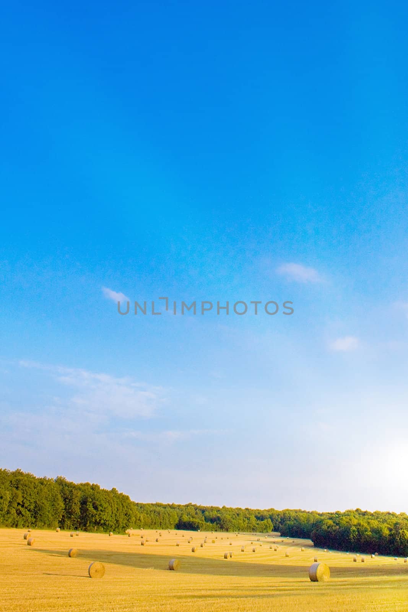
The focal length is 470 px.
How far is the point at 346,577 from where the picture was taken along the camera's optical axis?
1390 inches

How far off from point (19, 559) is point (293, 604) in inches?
989

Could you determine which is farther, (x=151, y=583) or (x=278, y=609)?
(x=151, y=583)

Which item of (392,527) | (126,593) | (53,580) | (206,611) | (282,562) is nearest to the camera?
(206,611)

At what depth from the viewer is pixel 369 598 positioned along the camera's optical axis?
21.6 m

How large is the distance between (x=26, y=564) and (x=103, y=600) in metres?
17.0

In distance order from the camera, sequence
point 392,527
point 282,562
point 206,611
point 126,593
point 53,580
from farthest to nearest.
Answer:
point 392,527
point 282,562
point 53,580
point 126,593
point 206,611

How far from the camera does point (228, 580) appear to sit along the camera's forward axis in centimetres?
3006

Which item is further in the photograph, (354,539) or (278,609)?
(354,539)

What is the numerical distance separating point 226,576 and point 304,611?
17654mm

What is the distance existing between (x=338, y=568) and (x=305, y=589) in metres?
21.9

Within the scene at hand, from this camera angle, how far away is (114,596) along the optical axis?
67.9ft

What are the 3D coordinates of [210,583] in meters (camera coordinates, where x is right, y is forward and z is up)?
(0.38, 27.77, -16.39)

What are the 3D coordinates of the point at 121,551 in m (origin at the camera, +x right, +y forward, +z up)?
(-9.01, 51.25, -26.76)

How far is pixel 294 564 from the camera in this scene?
49188 millimetres

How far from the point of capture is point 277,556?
6022cm

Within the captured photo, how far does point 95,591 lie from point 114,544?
132 feet

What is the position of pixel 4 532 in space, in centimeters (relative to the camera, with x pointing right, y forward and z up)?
(-2553, 5997, -2887)

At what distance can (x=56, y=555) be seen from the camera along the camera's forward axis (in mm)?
40969

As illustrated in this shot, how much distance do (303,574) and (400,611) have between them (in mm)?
22359

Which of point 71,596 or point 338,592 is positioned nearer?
point 71,596

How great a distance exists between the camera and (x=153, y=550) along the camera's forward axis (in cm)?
5497

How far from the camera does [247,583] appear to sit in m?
28.8
